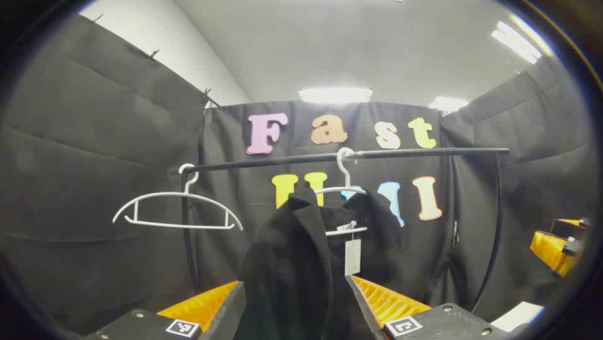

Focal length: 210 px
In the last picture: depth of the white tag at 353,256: 417 millimetres
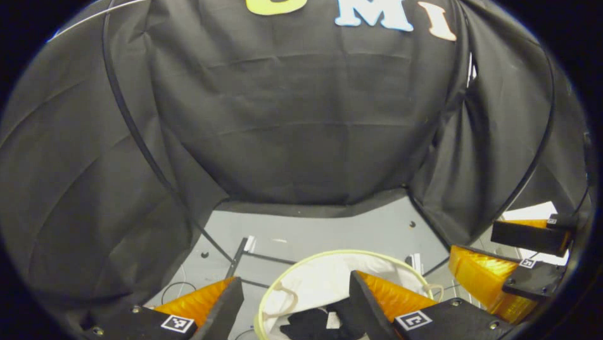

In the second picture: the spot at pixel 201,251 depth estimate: 1007 millimetres
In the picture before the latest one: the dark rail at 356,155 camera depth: 457 millimetres
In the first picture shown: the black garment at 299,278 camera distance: 302 millimetres
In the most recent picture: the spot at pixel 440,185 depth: 955 millimetres
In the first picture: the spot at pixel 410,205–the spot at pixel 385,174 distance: 265 millimetres
